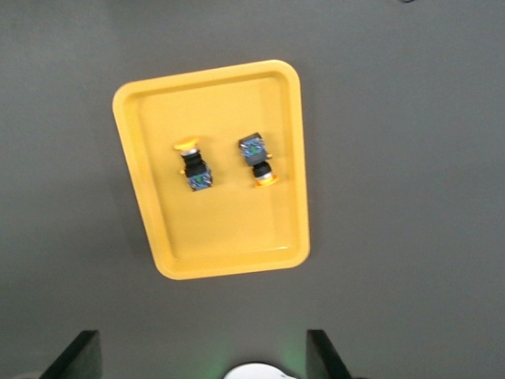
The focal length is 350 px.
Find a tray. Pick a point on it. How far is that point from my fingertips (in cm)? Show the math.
Where the fingertips would meet: at (196, 346), depth ≈ 16.4 cm
Tray: at (227, 236), depth ≈ 61.6 cm
Forward = object depth − fingertip depth = 61.6 − 16.4 = 45.2 cm
Right of the fingertips ≈ 2.3 cm
Down from the fingertips ≈ -3.0 cm
Total distance = √(forward² + right² + down²) = √(45.2² + 2.3² + (-3.0)²) = 45.4 cm
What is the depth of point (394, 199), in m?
0.576
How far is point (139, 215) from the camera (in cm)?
60.7
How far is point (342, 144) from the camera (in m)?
0.541
